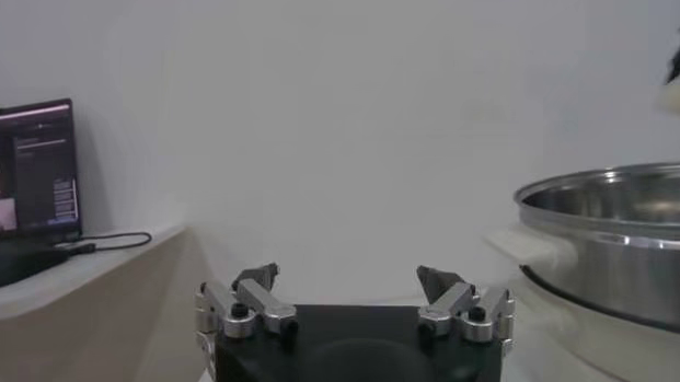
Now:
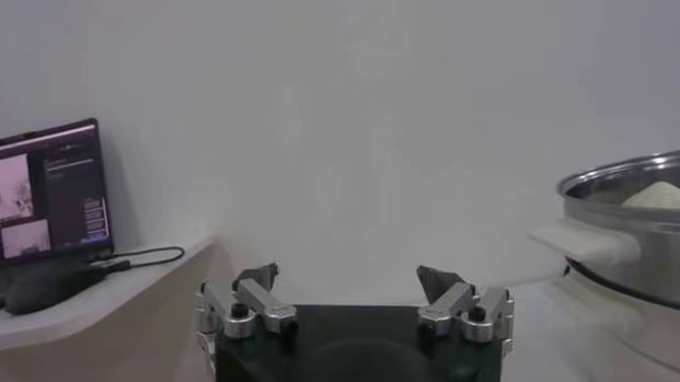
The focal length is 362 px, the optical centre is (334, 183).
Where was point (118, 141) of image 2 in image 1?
[93, 124]
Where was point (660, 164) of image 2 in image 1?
[609, 178]
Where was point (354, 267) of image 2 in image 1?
[323, 263]
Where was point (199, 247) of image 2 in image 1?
[168, 235]
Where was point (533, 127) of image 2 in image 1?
[504, 135]
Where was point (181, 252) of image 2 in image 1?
[148, 238]
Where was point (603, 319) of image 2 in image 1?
[542, 321]
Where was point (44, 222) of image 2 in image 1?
[11, 201]
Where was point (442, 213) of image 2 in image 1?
[412, 215]
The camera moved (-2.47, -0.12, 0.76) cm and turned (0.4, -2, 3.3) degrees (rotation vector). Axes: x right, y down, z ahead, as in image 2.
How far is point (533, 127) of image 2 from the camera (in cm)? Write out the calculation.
Match in image 1: (504, 135)
Lens distortion: small
With the camera's turn undone = (504, 135) rotated by (-0.4, 2, -3.3) degrees = (516, 127)
Disparity in x = 516 - 533 = -17 px
Pixels from centre = 516 - 334 = 182 px
Depth = (focal length × move right - pixels from centre × move ahead) / disparity = (362 × (-2.47) - 182 × 0.76) / (-17) = (-894.14 - 138.32) / (-17) = -1032.46 / (-17) = 60.7 cm
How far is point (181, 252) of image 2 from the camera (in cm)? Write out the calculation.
Match in image 1: (148, 238)
Lens distortion: small
With the camera's turn undone = (148, 238) rotated by (-0.4, 2, -3.3) degrees = (167, 250)
Disparity in x = 167 - 181 = -14 px
Pixels from centre = 167 - 334 = -167 px
Depth = (focal length × move right - pixels from centre × move ahead) / disparity = (362 × (-2.47) - (-167) × 0.76) / (-14) = (-894.14 - (-126.92)) / (-14) = -767.22 / (-14) = 54.8 cm
